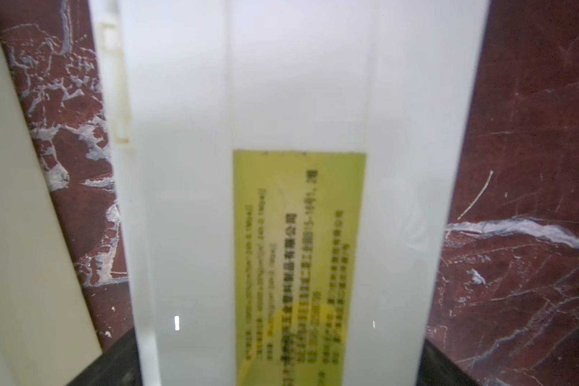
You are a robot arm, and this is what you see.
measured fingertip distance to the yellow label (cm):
6.4
